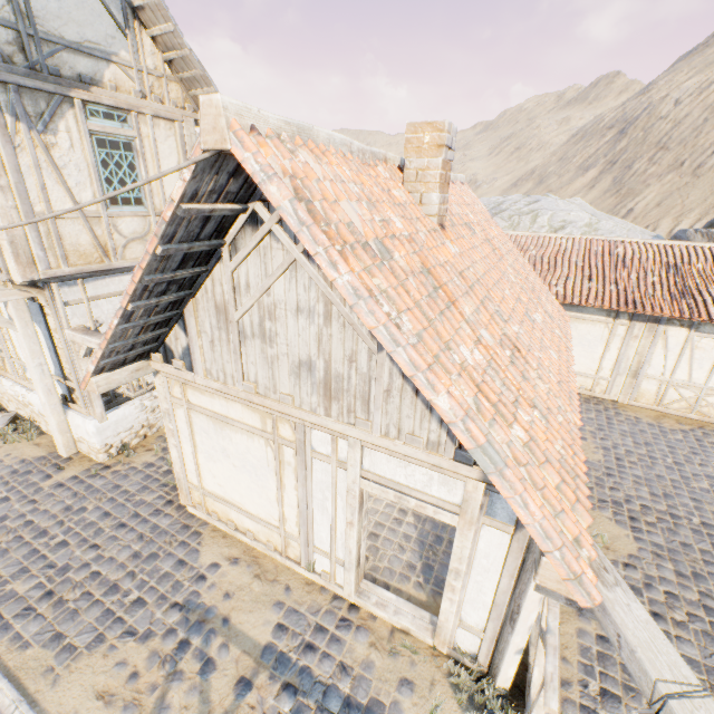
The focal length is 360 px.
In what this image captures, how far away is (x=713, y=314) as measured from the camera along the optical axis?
884cm

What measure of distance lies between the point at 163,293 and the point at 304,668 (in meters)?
4.94

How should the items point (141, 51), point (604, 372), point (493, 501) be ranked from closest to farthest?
point (493, 501)
point (141, 51)
point (604, 372)

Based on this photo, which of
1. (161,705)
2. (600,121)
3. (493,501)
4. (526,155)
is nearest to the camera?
(493,501)

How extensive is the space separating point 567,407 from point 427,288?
8.41 ft

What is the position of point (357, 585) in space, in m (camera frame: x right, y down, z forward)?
(0.01, 3.38, 5.28)

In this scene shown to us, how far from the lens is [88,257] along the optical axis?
6805mm

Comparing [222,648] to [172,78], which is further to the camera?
[172,78]

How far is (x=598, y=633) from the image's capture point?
5023mm

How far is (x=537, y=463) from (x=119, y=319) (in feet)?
14.6

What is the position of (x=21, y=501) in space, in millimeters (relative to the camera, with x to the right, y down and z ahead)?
(-6368, 2744, 6781)

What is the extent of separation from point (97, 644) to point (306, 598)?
2.73 meters

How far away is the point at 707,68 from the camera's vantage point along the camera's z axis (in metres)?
48.9

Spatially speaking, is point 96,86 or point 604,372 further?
point 604,372

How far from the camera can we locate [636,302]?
9.44 meters

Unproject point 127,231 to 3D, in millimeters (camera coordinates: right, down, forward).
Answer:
(-4709, -2578, 7332)

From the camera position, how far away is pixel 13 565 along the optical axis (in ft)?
18.5

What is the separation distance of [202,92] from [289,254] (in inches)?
271

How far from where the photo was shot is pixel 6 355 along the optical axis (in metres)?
8.66

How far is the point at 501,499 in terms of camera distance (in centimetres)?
359

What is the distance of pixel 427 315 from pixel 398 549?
4770 millimetres

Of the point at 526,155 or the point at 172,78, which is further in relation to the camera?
the point at 526,155

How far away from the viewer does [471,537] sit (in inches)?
152
